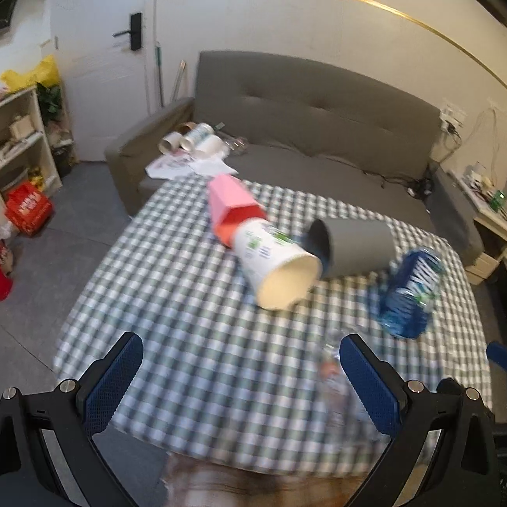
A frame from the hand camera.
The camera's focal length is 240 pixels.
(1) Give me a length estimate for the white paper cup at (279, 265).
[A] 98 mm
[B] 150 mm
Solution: A
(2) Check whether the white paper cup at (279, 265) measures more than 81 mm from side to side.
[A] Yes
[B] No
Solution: B
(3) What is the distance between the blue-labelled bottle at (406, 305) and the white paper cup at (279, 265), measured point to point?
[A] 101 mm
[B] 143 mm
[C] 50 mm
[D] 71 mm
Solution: B
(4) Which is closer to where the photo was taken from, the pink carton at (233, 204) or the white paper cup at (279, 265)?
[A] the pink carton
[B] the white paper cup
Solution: B
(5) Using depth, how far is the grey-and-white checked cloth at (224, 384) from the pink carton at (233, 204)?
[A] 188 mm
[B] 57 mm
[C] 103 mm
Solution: A
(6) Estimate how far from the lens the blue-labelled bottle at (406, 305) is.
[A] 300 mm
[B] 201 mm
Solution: B
